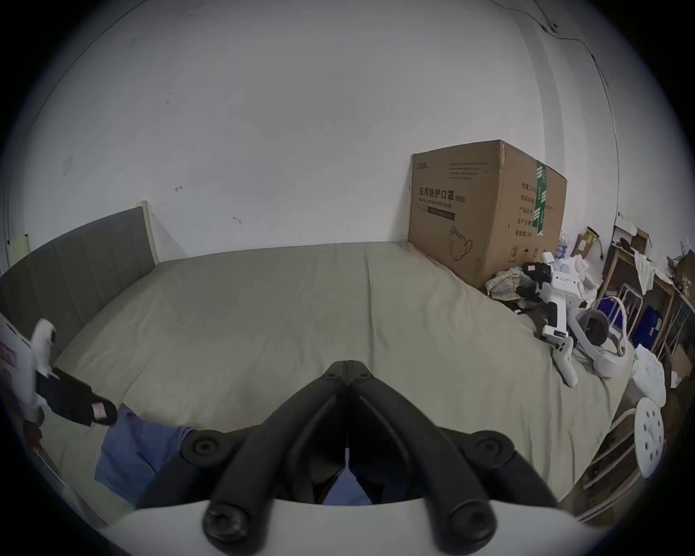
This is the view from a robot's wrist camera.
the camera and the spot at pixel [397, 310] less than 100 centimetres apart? Yes
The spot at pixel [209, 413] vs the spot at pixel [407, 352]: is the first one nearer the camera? Yes
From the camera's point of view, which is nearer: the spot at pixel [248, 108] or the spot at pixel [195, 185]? The spot at pixel [248, 108]
